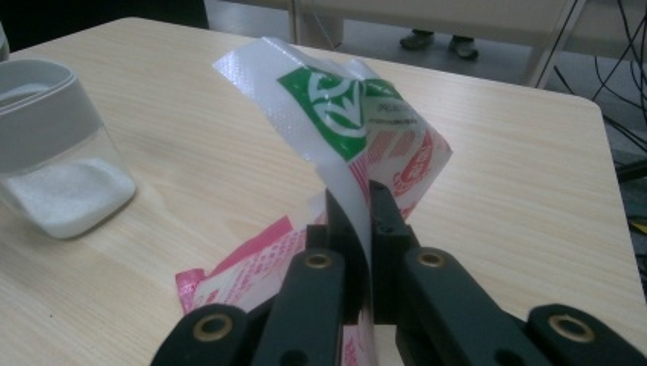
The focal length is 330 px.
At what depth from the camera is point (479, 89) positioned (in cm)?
41.0

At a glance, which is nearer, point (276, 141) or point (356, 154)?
point (356, 154)

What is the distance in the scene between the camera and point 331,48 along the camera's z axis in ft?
7.31

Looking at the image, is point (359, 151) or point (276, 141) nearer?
point (359, 151)

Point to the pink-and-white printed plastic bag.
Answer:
(359, 130)

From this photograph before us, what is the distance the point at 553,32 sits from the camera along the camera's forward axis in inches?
51.41

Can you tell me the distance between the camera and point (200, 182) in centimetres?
29.1

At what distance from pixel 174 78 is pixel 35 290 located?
12.45 inches

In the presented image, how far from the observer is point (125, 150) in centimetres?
33.0

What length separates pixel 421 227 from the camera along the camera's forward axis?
247 mm

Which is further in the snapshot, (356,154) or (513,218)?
(513,218)

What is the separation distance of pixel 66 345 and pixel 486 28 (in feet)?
5.56

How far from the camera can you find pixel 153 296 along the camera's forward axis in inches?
8.33

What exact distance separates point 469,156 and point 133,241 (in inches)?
11.60

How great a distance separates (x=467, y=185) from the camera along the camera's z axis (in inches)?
11.08

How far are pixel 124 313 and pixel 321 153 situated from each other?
19.7 cm

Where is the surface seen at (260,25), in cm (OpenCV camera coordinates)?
(-44.7, -115.0, 238.0)

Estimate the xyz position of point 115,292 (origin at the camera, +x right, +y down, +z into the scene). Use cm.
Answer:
(-13.5, 7.0, 21.5)
